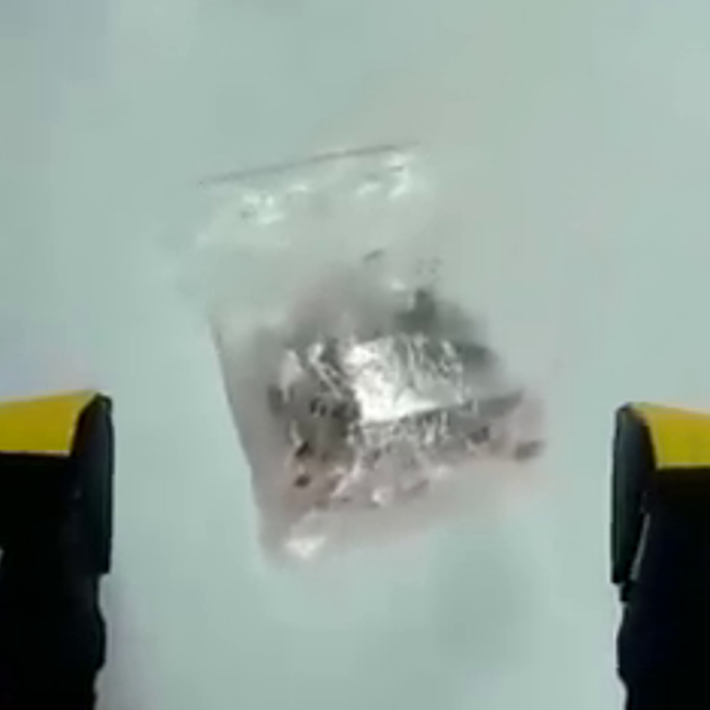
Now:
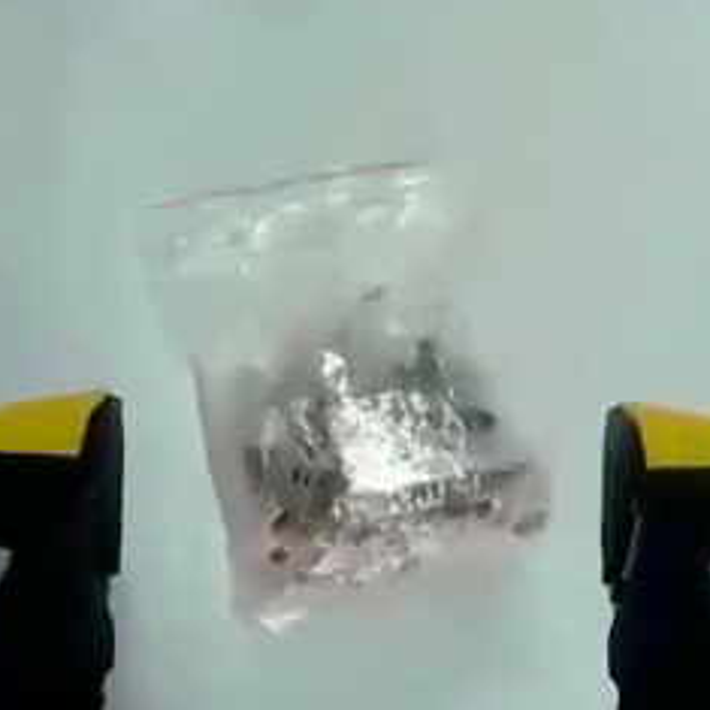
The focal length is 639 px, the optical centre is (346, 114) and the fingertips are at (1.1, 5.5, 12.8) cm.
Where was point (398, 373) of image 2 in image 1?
[399, 319]
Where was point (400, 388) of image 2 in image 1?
[402, 331]
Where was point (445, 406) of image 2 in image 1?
[444, 343]
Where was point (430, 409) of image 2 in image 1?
[430, 345]
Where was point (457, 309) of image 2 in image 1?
[449, 265]
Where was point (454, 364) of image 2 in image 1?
[450, 312]
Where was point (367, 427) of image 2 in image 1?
[374, 364]
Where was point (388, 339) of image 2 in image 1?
[389, 293]
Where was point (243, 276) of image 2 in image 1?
[255, 245]
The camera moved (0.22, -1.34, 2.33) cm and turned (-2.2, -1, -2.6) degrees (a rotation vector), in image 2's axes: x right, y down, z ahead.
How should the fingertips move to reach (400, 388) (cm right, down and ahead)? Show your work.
Same point in image 1: (402, 331)
Lens distortion: too large to triangulate
Depth ≈ 14.2 cm
Right of the camera ≈ 1.3 cm
Down from the camera ≈ 6.5 cm
From the fingertips = (right, down, depth) − fingertips = (1.3, 6.5, 14.2) − (1.1, 5.5, 12.8) = (0.2, 1.0, 1.4) cm
Between the fingers? maybe
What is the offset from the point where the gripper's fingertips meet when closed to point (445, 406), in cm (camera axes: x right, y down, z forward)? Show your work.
Same point in image 1: (444, 343)
Lens distortion: too large to triangulate
Depth ≈ 13.6 cm
Right of the camera ≈ 2.3 cm
Down from the camera ≈ 6.8 cm
From the fingertips = (right, down, depth) − fingertips = (2.3, 6.8, 13.6) − (1.1, 5.5, 12.8) = (1.2, 1.3, 0.8) cm
Between the fingers? maybe
